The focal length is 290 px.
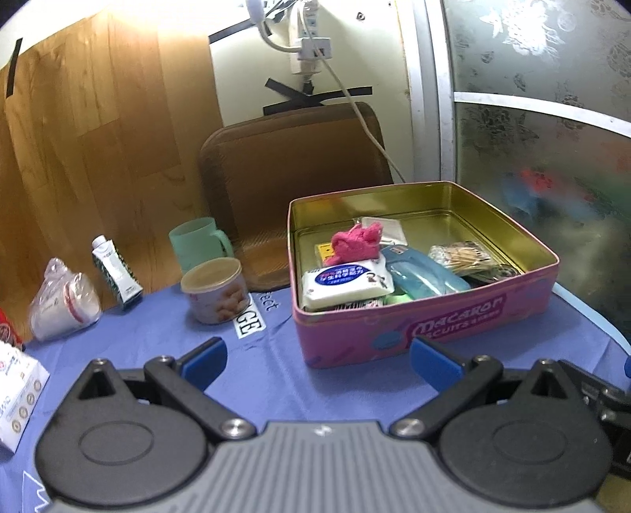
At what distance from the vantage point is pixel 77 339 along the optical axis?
0.349 metres

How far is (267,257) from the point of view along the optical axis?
473mm

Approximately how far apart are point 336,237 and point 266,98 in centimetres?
29.6

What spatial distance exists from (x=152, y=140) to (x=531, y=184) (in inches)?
26.46

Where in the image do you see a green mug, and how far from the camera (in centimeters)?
[197, 245], 40.8 centimeters

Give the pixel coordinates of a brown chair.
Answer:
(292, 174)

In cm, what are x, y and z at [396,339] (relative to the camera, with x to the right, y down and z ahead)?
(6.8, 6.2, 25.7)

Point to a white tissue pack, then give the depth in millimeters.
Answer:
[345,282], 319 millimeters

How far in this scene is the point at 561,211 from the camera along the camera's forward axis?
38.0 cm

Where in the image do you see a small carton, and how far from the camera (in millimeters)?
(116, 272), 402 millimeters

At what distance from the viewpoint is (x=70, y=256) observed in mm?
407

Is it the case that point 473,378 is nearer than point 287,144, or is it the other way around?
point 473,378

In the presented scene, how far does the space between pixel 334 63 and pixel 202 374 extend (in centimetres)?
57.0

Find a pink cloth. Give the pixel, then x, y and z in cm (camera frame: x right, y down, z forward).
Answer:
(357,241), at (4.3, -3.7, 34.8)

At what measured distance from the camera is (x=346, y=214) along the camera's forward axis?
508 millimetres

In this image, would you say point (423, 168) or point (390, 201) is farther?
point (423, 168)

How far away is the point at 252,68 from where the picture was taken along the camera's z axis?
1.345 feet

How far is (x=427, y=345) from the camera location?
0.398ft

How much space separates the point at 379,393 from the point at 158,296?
0.381 m

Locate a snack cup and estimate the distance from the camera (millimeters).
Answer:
(215, 292), 333 millimeters

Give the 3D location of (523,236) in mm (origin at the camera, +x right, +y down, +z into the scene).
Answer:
(261, -46, 315)

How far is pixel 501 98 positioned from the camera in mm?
395

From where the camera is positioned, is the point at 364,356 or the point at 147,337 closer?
the point at 364,356
